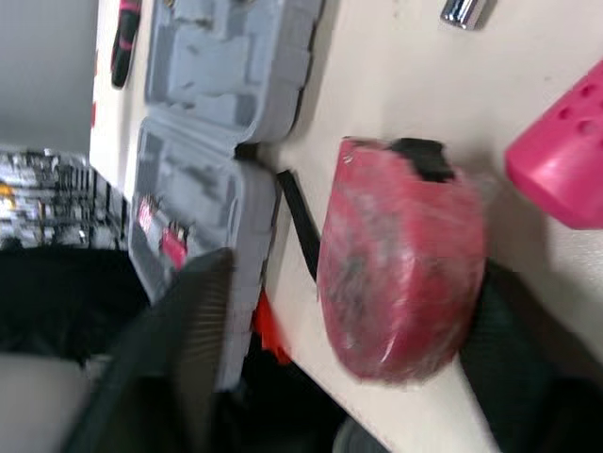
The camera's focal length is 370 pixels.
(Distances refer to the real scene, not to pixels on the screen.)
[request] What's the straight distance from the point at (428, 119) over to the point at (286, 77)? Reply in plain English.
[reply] The actual distance between the point at (428, 119) and the point at (286, 77) is close to 63 millimeters.
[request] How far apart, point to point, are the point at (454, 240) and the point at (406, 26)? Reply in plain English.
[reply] The estimated distance from the point at (406, 26) to the point at (454, 240) is 74 millimeters.
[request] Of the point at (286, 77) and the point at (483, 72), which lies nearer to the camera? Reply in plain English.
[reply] Of the point at (483, 72) and the point at (286, 77), the one nearer the lens is the point at (483, 72).
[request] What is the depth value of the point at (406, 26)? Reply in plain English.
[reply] The point at (406, 26) appears at a camera distance of 109 millimeters.
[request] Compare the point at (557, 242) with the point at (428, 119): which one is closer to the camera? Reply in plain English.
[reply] Looking at the point at (557, 242) and the point at (428, 119), the camera sits closer to the point at (557, 242).
